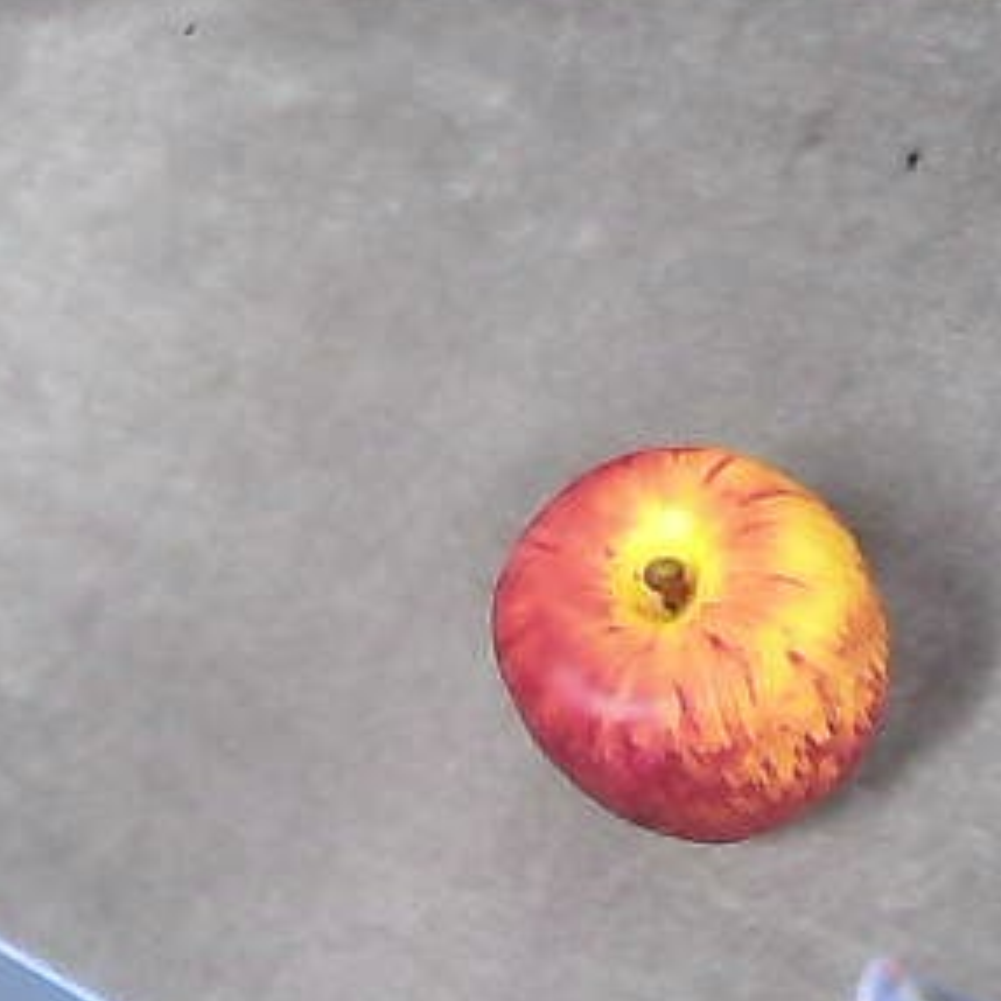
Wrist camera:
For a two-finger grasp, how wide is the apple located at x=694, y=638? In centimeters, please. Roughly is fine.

7 centimeters.

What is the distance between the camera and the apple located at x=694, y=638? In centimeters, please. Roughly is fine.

28 centimeters.

